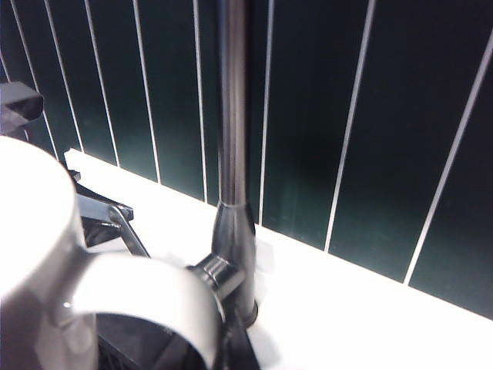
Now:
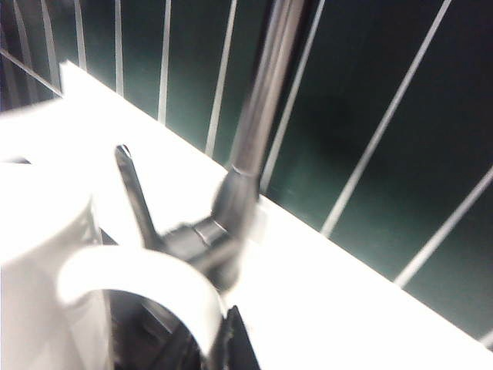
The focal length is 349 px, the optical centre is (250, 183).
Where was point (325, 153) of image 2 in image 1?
[305, 175]
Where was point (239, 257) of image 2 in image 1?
[250, 288]
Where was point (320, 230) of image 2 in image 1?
[323, 248]
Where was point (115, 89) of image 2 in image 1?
[116, 164]
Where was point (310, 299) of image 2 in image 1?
[327, 317]
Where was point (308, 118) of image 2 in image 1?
[282, 148]
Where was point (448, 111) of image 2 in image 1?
[395, 114]
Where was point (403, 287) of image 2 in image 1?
[409, 284]
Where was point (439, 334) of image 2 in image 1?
[454, 322]
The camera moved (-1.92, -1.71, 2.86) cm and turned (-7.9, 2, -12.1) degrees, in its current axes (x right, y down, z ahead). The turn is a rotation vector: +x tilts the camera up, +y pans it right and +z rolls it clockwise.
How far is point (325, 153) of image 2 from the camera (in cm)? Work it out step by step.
Same point in image 1: (305, 175)
Lens distortion: small
Corrected for the turn = (305, 175) rotated by (7.9, -2, 12.1) degrees = (299, 137)
Parallax in x = 299 - 325 = -26 px
Pixels from centre = 299 - 250 = 49 px
Depth = (focal length · move right - pixels from centre · move ahead) / parallax = (349 · (-1.92) - 49 · 2.86) / (-26) = (-670.08 - 140.14) / (-26) = -810.22 / (-26) = 31.2 cm
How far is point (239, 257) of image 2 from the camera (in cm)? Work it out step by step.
Same point in image 1: (250, 288)
Lens distortion: small
Corrected for the turn = (250, 288) rotated by (7.9, -2, 12.1) degrees = (222, 234)
Parallax in y = 234 - 257 = -23 px
Pixels from centre = 234 - 183 = 51 px
Depth = (focal length · move down - pixels from centre · move ahead) / parallax = (349 · (-1.71) - 51 · 2.86) / (-23) = (-596.79 - 145.86) / (-23) = -742.65 / (-23) = 32.3 cm
